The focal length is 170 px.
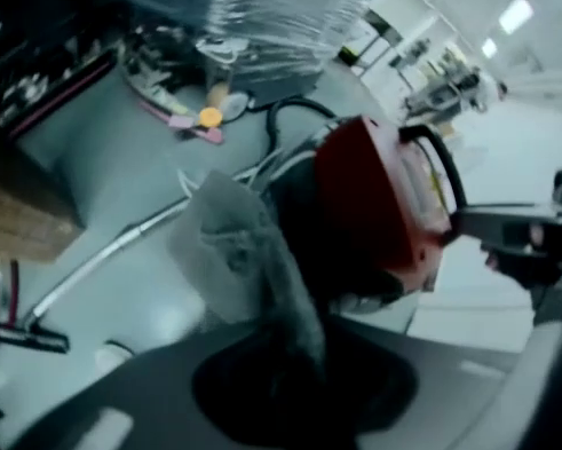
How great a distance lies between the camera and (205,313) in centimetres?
39.5

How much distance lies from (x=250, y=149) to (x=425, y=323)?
1.134 m

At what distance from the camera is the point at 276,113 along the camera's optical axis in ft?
2.033

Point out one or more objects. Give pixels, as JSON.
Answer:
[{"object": "pale grey dust bag", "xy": [237, 250]}]

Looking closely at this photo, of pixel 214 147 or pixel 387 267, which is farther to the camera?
pixel 214 147

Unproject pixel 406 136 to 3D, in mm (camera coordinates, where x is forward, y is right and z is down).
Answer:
(156, 141, -103)

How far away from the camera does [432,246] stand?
12.7 centimetres

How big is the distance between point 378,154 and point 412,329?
1.009 m

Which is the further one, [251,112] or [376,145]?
[251,112]

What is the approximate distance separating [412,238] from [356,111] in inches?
47.51

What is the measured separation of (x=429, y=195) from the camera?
0.541 ft

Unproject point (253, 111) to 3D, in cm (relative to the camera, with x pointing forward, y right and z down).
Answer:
(60.7, -11.3, -44.1)

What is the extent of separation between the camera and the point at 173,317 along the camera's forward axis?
36.4cm

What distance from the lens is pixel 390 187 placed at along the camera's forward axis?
0.106 m

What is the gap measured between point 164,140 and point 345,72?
147.6 centimetres

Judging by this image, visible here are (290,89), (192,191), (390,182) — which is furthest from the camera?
(290,89)

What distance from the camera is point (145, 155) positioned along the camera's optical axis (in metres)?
0.420

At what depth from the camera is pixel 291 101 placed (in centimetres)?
68.2
